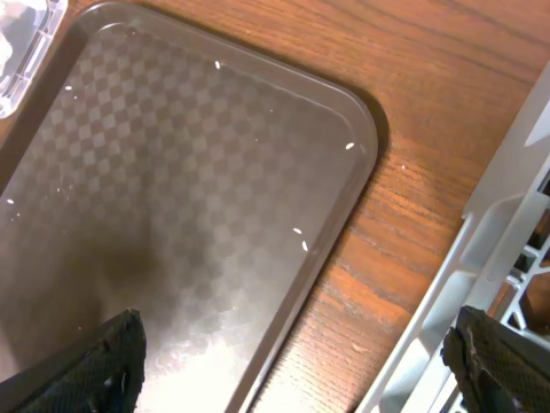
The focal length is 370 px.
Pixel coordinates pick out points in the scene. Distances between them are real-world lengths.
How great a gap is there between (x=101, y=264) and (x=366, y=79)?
25.3cm

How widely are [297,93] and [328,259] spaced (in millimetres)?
127

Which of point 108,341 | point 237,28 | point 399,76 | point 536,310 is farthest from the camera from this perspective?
point 237,28

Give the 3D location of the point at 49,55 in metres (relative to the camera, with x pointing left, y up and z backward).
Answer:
(0.207, 0.139, -0.350)

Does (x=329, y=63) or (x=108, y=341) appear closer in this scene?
(x=108, y=341)

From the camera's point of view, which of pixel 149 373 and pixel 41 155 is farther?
pixel 41 155

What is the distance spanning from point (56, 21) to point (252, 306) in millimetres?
321

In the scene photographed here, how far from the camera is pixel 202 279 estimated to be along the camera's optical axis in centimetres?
28.2

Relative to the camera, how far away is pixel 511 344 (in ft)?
0.220

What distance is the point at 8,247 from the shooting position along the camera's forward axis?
33.2 centimetres

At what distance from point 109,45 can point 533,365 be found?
37.7 centimetres

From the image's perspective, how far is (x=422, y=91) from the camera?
26.0 centimetres

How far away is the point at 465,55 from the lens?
25.5 cm

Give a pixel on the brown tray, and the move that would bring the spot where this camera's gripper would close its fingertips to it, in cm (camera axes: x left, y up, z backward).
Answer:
[159,207], offset (9.5, 3.4, -20.5)

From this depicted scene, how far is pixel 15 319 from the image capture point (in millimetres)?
320

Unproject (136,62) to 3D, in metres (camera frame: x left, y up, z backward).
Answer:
(0.119, 0.125, -0.326)

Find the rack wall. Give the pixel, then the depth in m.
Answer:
[536, 207], 0.144 m

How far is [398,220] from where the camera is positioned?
0.252 metres

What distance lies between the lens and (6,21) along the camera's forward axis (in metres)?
0.351
